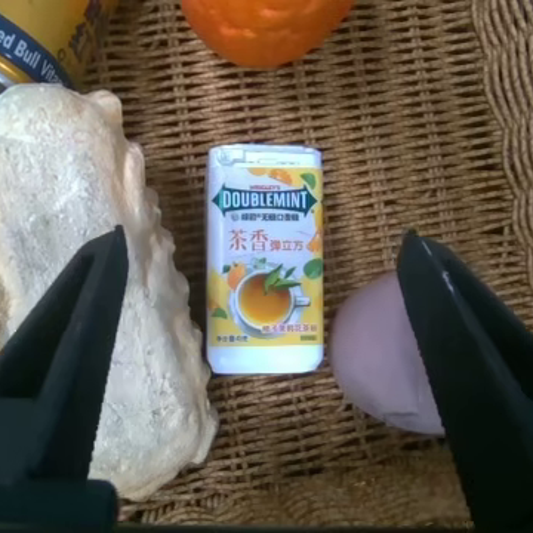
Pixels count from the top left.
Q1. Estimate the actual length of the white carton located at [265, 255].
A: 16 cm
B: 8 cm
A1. B

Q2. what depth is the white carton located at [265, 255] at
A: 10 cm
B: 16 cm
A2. B

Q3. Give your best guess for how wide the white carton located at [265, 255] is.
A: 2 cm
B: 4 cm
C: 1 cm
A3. B

